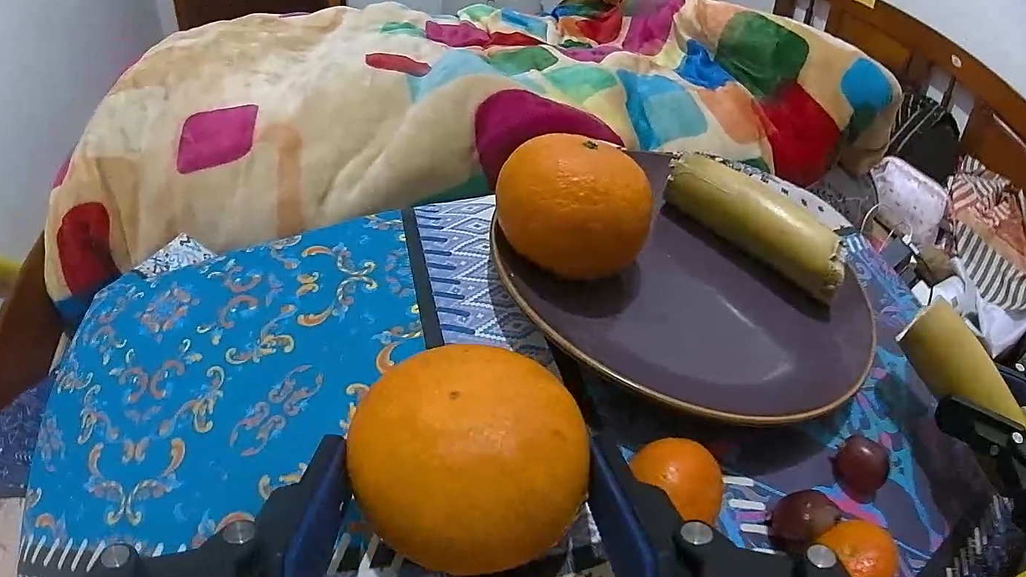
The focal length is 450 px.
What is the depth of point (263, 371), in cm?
16.9
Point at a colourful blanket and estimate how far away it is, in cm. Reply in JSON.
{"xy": [248, 130], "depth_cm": 38.2}
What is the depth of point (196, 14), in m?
1.664
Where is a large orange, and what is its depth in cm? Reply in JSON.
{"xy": [466, 456], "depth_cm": 9.3}
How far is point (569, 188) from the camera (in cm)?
15.8
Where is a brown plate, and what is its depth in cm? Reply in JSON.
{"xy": [699, 326], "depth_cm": 17.6}
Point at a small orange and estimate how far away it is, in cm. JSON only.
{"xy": [679, 466], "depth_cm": 11.2}
